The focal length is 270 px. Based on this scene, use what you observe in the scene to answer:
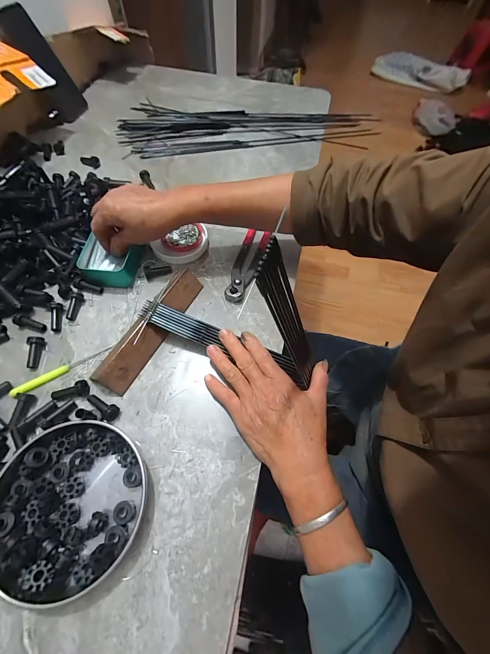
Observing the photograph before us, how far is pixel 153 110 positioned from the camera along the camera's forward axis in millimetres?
636

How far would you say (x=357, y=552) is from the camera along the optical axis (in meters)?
0.230

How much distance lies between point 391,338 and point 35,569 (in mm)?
1378

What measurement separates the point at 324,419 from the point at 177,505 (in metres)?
0.173

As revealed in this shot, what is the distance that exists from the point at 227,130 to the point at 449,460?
707 mm

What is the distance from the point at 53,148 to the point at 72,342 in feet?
1.510

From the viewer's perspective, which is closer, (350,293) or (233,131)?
(233,131)

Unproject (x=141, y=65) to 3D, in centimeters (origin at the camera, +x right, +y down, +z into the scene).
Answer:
(-29.2, -73.9, 76.6)

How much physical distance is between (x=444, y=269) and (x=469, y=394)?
99 millimetres

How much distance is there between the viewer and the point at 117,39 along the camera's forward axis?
2.198 ft

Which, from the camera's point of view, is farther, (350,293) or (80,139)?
(350,293)

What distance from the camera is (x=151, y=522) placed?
0.865ft

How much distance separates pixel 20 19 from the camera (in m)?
0.504

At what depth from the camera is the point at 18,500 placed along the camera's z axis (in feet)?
0.836

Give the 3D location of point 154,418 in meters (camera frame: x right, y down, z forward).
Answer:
(-0.103, 0.104, 0.309)

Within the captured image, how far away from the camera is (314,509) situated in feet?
0.800

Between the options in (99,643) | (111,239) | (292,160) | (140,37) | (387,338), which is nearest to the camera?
(99,643)

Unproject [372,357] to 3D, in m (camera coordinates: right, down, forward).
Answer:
(0.263, 0.064, 0.559)

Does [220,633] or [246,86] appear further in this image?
[246,86]

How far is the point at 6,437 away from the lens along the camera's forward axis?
29.2 cm

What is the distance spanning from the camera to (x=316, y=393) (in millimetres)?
309

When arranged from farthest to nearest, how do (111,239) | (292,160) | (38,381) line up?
(292,160) → (111,239) → (38,381)

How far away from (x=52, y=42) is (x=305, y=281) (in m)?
1.161
